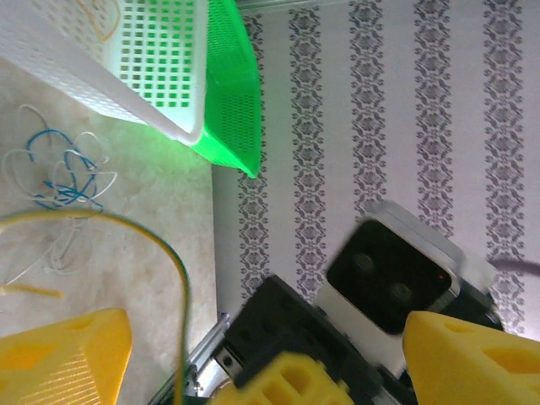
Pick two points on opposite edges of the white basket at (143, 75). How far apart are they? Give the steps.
True size ≈ 17.5 cm
Edge pixels: (29, 72), (205, 72)
Size in pixels = 205 − 29 = 176 px
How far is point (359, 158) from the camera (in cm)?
73.6
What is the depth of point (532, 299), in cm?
67.5
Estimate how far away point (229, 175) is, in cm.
79.2
